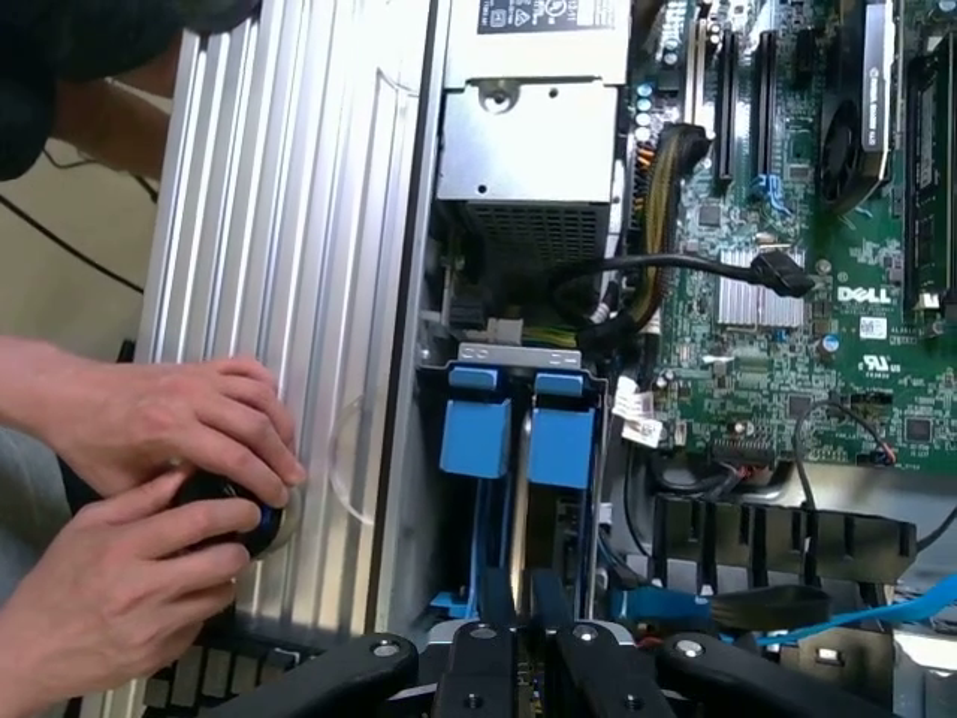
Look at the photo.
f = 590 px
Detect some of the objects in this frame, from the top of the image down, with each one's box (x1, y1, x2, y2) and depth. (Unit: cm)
green motherboard: [636, 0, 957, 474], 32.9 cm
black cable connector: [658, 123, 712, 178], 27.4 cm
silver heatsink: [718, 250, 806, 328], 32.3 cm
black cable connector: [751, 250, 815, 298], 25.7 cm
black cable connector: [576, 311, 638, 355], 27.5 cm

